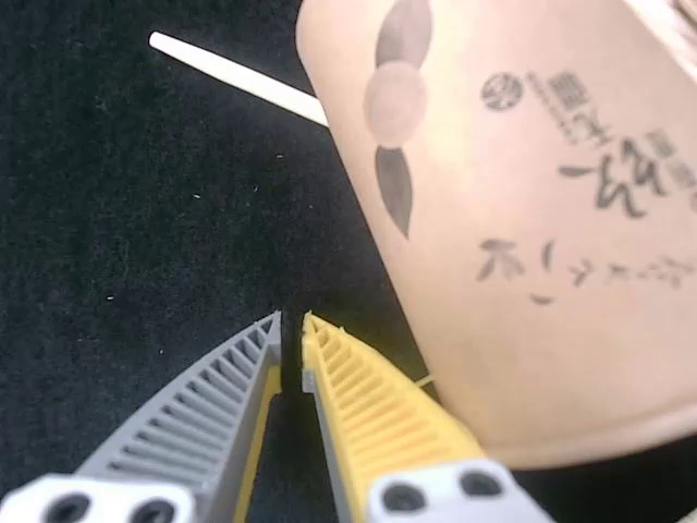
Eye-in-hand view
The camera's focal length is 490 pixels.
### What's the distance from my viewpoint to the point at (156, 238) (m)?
Approximately 0.136 metres.

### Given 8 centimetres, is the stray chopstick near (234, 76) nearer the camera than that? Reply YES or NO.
NO

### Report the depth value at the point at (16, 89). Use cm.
The depth is 13.9 centimetres.

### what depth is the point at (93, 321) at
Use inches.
About 5.3 inches from the camera.

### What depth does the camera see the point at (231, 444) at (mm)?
Close to 87 millimetres.

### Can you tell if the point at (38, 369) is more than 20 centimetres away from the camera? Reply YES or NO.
NO

